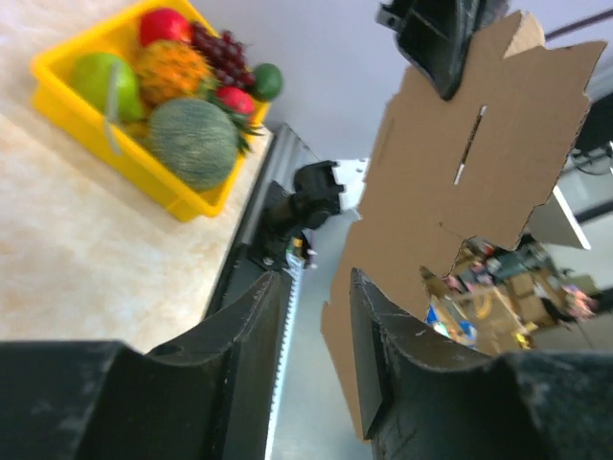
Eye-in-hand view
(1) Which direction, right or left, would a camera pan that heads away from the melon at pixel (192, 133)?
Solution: right
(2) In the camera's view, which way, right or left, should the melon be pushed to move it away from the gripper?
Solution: left
